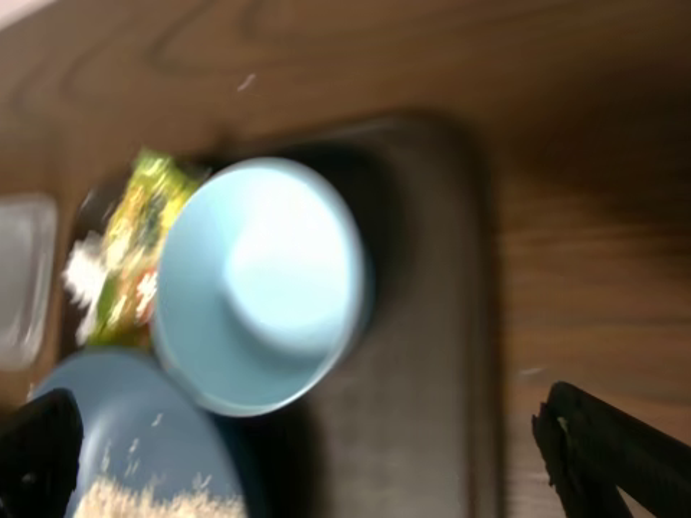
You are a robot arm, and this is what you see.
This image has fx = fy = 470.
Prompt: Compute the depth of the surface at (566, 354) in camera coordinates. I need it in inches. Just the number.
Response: 8.1

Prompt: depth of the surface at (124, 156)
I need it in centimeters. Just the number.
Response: 34.9

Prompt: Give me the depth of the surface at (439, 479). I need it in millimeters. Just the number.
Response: 217

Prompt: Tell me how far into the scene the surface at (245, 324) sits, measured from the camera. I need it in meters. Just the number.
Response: 0.271

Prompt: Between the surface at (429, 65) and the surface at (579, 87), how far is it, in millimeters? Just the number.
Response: 74

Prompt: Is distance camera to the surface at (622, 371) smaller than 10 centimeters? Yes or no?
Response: no

